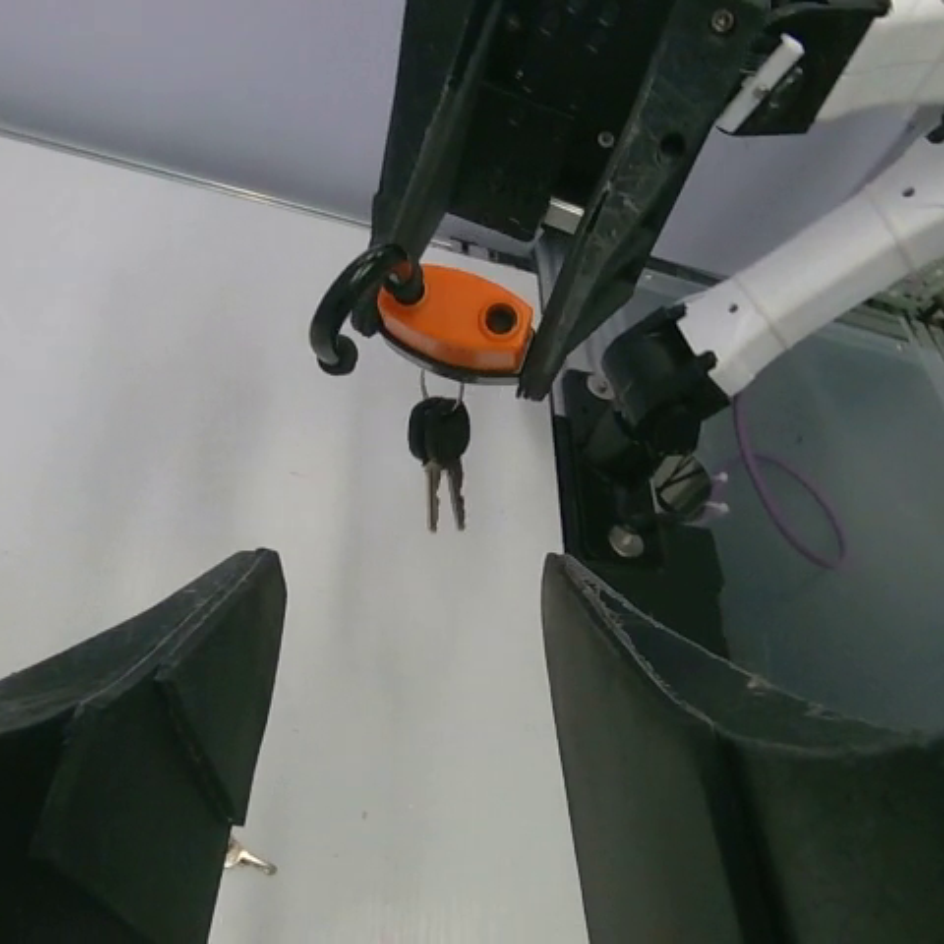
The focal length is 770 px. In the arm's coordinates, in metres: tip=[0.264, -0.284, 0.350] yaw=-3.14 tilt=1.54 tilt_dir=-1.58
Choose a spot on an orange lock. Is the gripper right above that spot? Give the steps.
Orange lock: at (467, 325)
Where the gripper would land: (245, 874)
Offset right in the image ≈ 0.016 m
Offset up in the image ≈ 0.082 m
Image right, in the arm's axes = (cos(yaw), sin(yaw)) = (cos(-3.14), sin(-3.14)) = (-1.000, -0.002)
Image up, in the arm's axes = (-sin(yaw), cos(yaw)) = (0.002, -1.000)
Move = offset right * image right + offset up * image up = 0.016 * (-1.000, -0.002) + 0.082 * (0.002, -1.000) = (-0.016, -0.082) m
New position = tip + move = (0.264, -0.284) + (-0.016, -0.082) = (0.248, -0.366) m
Distance to move = sqrt((-0.016)^2 + (-0.082)^2) = 0.084 m
Lined up (within 0.02 m)? 0.084 >= 0.02, so no
